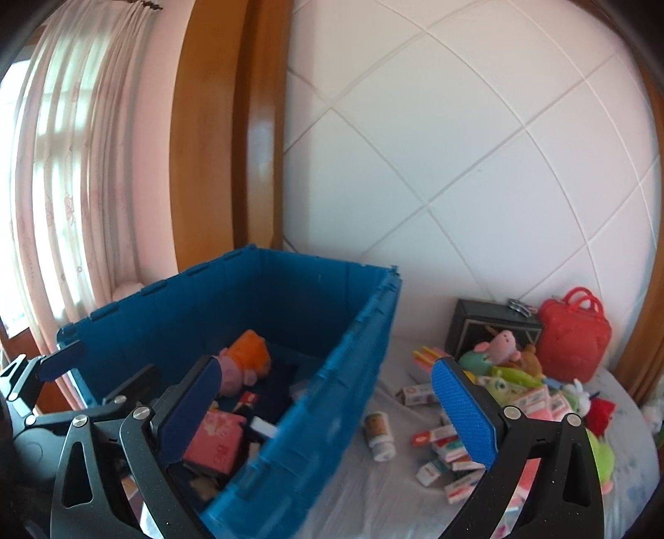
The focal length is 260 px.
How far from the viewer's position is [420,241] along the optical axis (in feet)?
2.353

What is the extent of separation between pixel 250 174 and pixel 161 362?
56.8 centimetres

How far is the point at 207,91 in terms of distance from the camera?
1.917ft

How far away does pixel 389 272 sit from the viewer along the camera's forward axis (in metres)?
0.538

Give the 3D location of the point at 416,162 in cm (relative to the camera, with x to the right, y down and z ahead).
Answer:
(25.2, -33.7, 64.1)

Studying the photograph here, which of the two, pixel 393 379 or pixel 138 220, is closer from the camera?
pixel 393 379

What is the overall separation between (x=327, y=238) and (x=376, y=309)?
0.452 m

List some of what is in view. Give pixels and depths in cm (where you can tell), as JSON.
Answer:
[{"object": "red toy bag", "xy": [574, 336]}, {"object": "black box", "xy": [491, 331], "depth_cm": 60.7}, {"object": "blue plastic crate", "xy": [356, 373], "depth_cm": 31.9}, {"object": "small white bottle", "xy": [380, 435], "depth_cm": 43.1}]

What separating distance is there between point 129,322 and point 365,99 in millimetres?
822

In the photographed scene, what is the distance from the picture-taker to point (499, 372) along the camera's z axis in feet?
1.592

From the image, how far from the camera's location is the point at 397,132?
625 millimetres

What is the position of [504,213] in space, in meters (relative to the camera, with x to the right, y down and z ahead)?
(0.519, -0.200, 0.603)

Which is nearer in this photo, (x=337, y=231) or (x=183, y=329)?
(x=183, y=329)

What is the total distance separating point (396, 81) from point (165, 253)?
1218 millimetres

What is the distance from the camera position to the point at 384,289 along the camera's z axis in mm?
457

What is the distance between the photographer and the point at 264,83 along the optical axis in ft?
1.920

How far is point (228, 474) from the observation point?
0.295 meters
